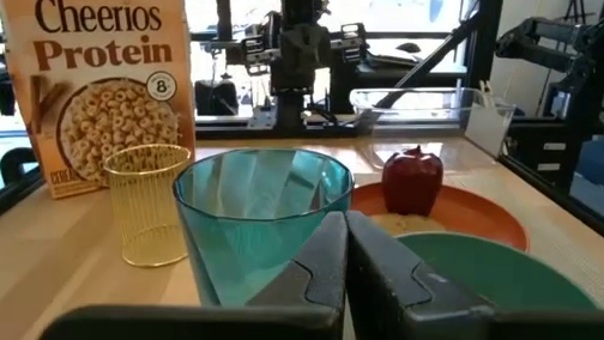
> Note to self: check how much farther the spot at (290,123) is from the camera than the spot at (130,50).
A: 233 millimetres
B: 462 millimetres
A
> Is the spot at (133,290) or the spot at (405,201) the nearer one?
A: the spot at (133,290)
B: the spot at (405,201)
A
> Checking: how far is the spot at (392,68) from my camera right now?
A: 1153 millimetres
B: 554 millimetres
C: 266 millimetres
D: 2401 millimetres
A
